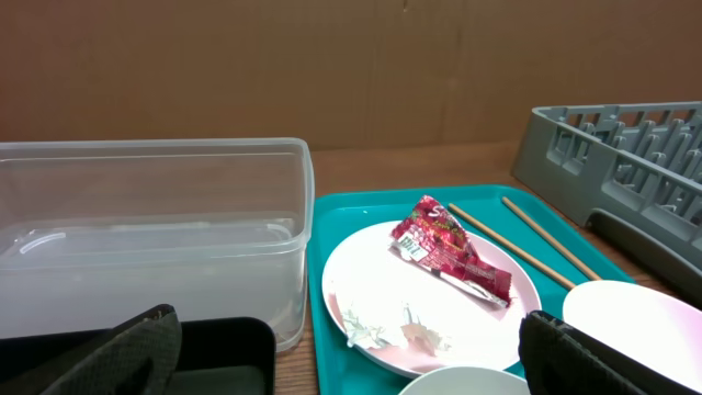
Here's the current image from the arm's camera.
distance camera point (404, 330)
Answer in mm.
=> 285 millimetres
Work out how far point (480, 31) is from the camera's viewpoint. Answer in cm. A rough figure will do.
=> 57 centimetres
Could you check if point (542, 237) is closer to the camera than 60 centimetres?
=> yes
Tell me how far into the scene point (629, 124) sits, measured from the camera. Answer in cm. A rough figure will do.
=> 59 centimetres
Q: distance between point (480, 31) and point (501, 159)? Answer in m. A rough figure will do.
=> 0.21 metres
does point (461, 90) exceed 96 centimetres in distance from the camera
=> no
